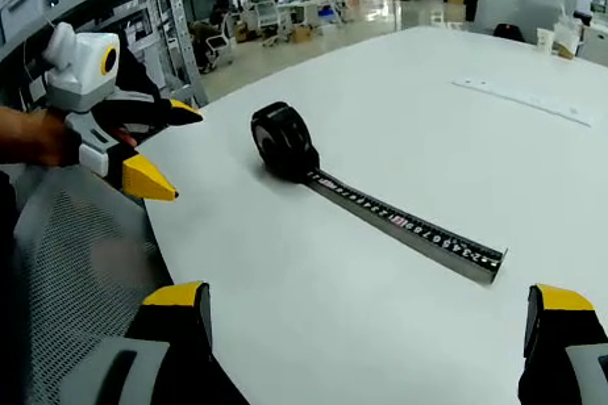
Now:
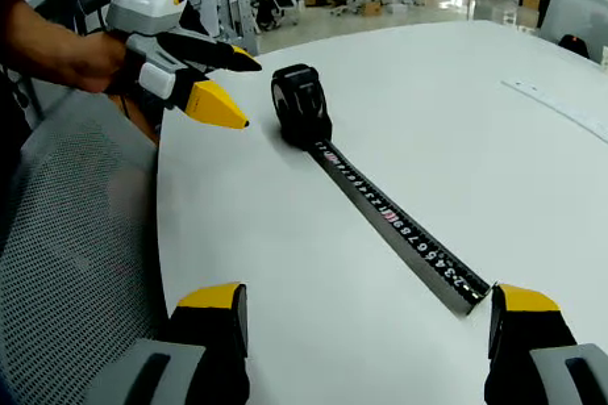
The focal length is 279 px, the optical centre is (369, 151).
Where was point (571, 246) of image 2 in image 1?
[555, 207]
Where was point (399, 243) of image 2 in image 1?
[416, 242]
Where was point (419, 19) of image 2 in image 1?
[351, 36]
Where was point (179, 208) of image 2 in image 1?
[192, 264]
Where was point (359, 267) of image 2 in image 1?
[389, 271]
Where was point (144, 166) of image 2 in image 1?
[138, 229]
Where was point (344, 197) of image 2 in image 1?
[351, 216]
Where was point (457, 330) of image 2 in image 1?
[488, 297]
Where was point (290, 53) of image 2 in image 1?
[246, 93]
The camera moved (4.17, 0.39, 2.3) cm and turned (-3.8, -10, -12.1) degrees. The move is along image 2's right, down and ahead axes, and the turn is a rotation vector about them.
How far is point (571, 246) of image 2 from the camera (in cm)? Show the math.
Same point in image 1: (555, 207)
Lens distortion: too large to triangulate
Depth by eye ≈ 19.9 cm
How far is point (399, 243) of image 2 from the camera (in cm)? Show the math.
Same point in image 1: (416, 242)
Lens distortion: small
Without the rotation = (416, 242) rotated by (3.8, 10, 12.1) degrees = (447, 238)
Disparity in x = 447 - 399 = 48 px
Pixels from centre = 447 - 369 = 78 px
Depth = (focal length × move right - pixels from centre × move ahead) / disparity = (279 × 4.17 - 78 × 2.3) / 48 = (1163.43 - 179.4) / 48 = 984.03 / 48 = 20.5 cm
